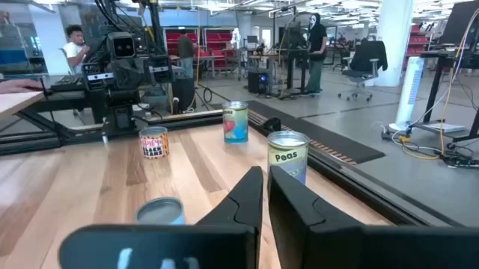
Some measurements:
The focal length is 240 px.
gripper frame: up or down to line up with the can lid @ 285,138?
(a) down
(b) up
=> a
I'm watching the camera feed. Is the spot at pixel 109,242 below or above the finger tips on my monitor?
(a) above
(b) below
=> b
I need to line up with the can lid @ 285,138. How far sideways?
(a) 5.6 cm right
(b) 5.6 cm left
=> a
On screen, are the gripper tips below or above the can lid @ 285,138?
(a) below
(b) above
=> a
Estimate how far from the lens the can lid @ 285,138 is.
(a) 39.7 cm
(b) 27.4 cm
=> a
